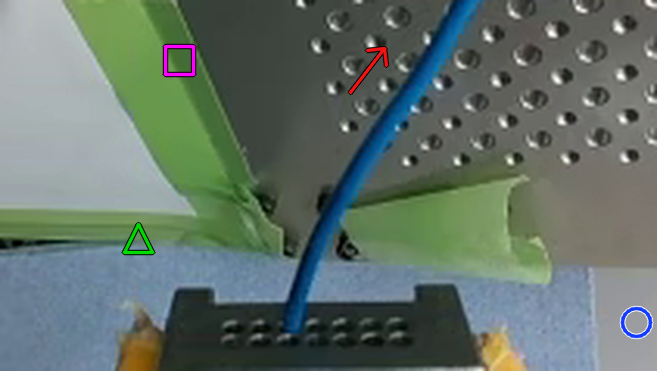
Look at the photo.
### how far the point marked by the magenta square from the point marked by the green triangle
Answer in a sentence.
The 3D distance between the point marked by the magenta square and the point marked by the green triangle comes to 0.138 metres.

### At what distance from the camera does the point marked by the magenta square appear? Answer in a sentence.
Measured from the camera, the point marked by the magenta square is 0.354 metres away.

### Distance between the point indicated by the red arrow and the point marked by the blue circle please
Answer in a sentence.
Going straight from the point indicated by the red arrow to the point marked by the blue circle covers 0.233 metres.

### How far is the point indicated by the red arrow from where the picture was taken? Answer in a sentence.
Relative to the camera, the point indicated by the red arrow sits at a depth of 0.327 metres.

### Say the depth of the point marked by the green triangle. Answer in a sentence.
From the viewpoint of this photo, the point marked by the green triangle is 0.465 metres away.

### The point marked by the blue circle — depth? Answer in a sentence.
Seen from the camera, the point marked by the blue circle lies at a depth of 0.476 metres.

